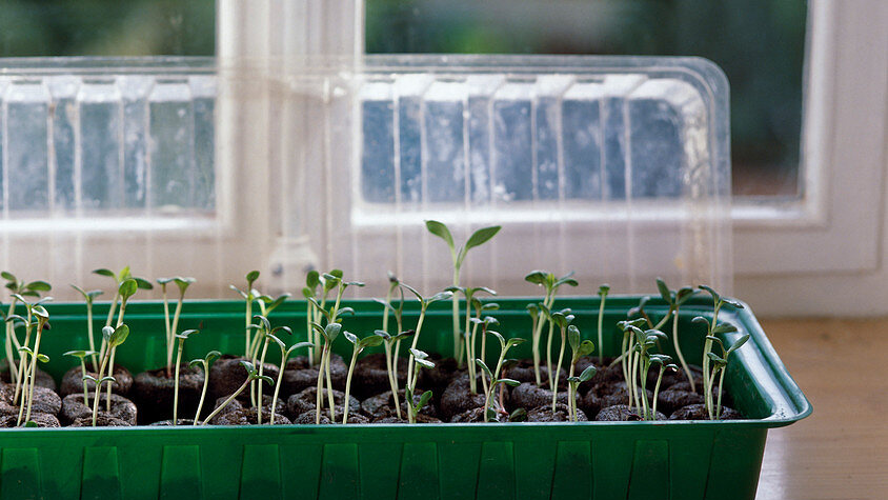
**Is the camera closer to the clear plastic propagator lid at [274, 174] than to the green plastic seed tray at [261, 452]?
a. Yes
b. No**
b

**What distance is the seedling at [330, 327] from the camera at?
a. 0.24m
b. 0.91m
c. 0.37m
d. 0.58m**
b

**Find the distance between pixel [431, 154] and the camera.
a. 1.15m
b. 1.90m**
a

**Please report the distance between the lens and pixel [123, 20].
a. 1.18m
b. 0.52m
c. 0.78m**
a

